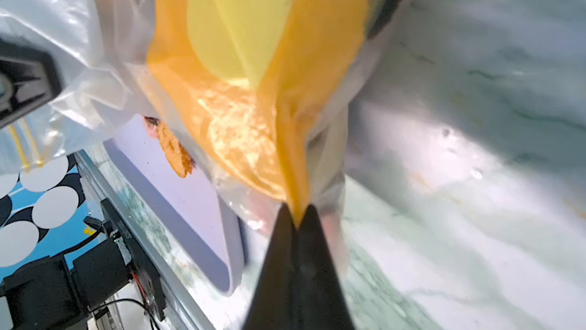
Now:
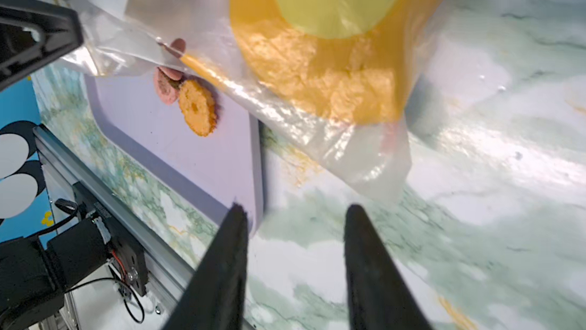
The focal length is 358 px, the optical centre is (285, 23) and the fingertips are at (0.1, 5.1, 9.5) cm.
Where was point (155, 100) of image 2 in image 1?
[144, 132]
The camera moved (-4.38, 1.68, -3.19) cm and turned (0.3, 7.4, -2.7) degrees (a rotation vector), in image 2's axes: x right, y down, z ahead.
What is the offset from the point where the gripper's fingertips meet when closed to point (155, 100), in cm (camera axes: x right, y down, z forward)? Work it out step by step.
Same point in image 1: (144, 132)
Lens distortion: small
Corrected for the turn = (144, 132) rotated by (-0.3, -7.4, 2.7) degrees = (82, 133)
Shift in x = 82 − 155 = -73 px
Pixels from centre = 82 − 285 = -203 px
Depth = (focal length × move right − pixels from centre × move ahead) ÷ shift = (358 × (-4.38) − (-203) × (-3.19)) ÷ (-73) = (-1568.04 − 647.57) ÷ (-73) = -2215.61 ÷ (-73) = 30.4 cm
Right of the camera ≈ -11.1 cm
Down from the camera ≈ 6.2 cm
From the fingertips = (right, down, depth) − fingertips = (-11.1, 6.2, 30.4) − (0.1, 5.1, 9.5) = (-11.2, 1.1, 20.9) cm
Would closing now pinch that exact spot? no
